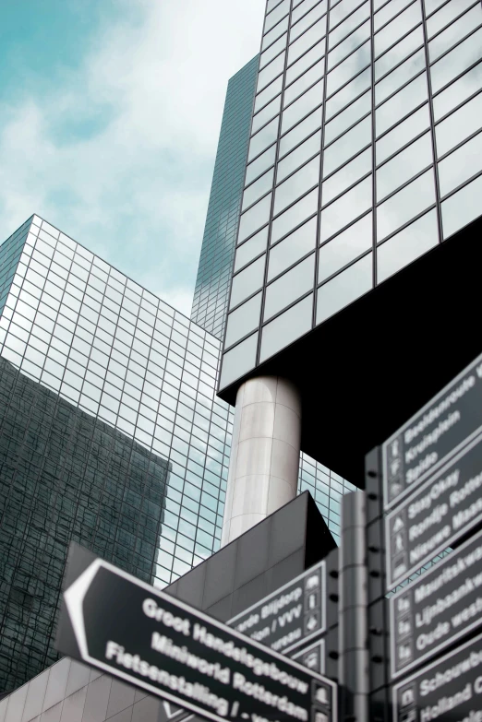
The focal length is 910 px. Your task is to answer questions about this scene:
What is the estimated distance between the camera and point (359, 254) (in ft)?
74.5

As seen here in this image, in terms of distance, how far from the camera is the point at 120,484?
77812 mm

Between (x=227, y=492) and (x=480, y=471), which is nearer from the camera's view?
(x=480, y=471)

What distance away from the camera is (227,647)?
589cm

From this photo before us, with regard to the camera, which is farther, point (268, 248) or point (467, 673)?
point (268, 248)

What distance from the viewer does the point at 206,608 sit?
18.2m

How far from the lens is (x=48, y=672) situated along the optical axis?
22.4 m

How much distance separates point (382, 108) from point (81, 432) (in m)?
55.4

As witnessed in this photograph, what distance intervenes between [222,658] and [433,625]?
1461 mm

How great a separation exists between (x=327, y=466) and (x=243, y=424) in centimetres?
614

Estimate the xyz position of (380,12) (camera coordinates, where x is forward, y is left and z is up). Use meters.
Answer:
(29.23, -4.50, 11.24)

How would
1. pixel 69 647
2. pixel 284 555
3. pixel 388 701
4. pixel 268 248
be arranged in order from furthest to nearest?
pixel 268 248 → pixel 284 555 → pixel 388 701 → pixel 69 647

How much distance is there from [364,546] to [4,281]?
74.4 meters

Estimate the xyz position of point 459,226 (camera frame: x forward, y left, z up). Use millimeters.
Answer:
(20234, -4867, 3004)

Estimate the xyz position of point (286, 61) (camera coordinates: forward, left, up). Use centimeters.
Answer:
(3359, -169, 1110)

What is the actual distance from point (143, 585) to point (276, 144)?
26025mm

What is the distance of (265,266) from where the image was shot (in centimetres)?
2611

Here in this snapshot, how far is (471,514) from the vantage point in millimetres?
6199

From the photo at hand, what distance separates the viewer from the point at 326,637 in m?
6.68

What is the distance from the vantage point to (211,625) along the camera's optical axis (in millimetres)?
5871

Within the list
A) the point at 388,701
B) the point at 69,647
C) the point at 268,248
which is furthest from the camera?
the point at 268,248

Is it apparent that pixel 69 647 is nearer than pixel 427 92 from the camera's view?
Yes

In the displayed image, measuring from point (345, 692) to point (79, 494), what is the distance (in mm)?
69464
